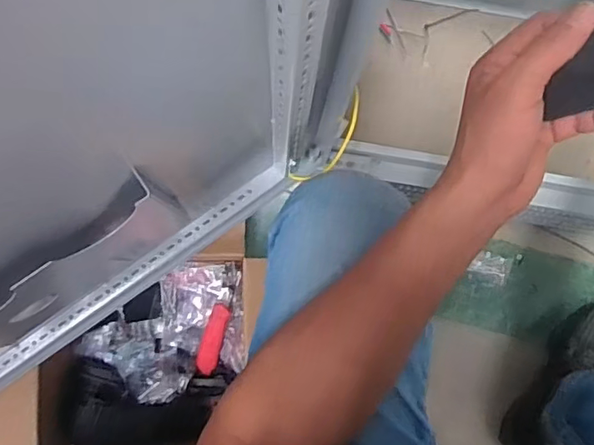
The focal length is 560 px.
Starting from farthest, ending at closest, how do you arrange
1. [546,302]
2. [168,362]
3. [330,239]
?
[546,302], [168,362], [330,239]

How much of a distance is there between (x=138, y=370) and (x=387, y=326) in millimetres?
544

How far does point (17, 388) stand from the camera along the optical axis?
69.8cm

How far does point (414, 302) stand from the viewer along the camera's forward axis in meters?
0.377

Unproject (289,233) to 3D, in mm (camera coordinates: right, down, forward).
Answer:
(-6, 9, 463)

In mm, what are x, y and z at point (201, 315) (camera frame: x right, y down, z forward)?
(-143, 140, 845)

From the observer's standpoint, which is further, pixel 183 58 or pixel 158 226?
pixel 158 226

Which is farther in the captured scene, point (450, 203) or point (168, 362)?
point (168, 362)

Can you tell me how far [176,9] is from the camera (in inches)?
16.61

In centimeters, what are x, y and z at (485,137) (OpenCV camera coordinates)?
(11.6, -5.2, 34.5)

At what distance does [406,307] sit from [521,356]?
63.4cm

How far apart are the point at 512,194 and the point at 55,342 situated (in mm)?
533

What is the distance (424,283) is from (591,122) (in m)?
0.159

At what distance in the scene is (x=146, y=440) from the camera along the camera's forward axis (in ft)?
2.590

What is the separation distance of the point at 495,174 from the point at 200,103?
25.9 centimetres

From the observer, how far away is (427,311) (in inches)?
15.42

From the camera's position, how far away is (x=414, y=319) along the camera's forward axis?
1.269 ft

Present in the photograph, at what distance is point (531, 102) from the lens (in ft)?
1.096

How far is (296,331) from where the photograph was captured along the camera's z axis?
0.401 meters

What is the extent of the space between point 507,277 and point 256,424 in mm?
658

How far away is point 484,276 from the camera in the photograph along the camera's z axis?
0.927 metres

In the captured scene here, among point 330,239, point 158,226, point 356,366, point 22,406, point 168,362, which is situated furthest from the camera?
point 168,362

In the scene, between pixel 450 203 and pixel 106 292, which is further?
pixel 106 292
